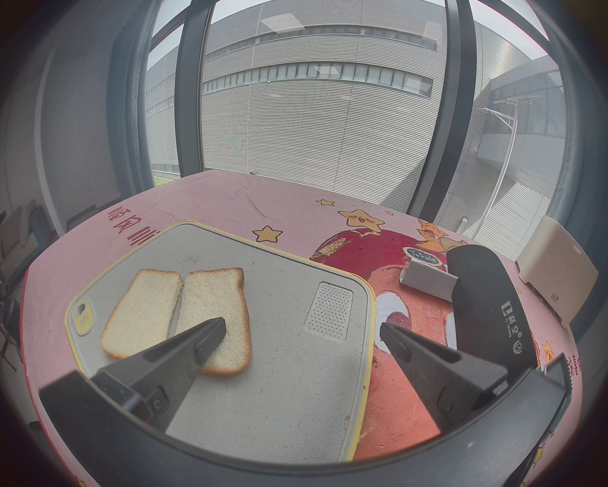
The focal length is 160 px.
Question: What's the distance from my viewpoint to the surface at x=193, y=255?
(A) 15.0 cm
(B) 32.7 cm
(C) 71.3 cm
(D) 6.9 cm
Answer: (A)

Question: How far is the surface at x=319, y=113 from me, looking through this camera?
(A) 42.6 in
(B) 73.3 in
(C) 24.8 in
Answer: (C)

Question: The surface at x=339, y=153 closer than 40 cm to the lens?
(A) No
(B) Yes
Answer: (A)

